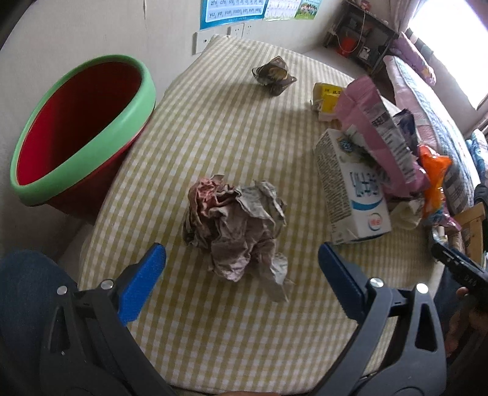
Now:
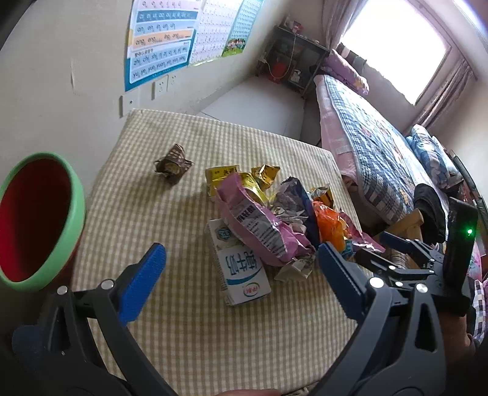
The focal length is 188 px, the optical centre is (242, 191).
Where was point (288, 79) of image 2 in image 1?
[357, 55]
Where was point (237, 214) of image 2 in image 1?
[371, 119]
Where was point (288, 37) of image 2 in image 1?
[356, 14]
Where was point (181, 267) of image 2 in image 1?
[284, 184]
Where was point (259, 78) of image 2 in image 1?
[328, 49]
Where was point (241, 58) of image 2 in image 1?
[312, 25]
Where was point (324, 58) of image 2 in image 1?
[392, 39]
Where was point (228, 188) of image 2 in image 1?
[359, 89]
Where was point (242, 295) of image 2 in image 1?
[366, 227]
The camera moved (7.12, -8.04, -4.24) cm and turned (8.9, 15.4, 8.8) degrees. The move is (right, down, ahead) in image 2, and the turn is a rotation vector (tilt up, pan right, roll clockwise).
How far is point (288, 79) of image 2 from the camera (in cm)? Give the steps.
Same point in image 1: (357, 55)
Lens distortion: too large to triangulate
Depth ≈ 202.9 cm
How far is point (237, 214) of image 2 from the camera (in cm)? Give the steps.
Same point in image 1: (371, 119)
Lens distortion: too large to triangulate
Depth ≈ 20.5 cm
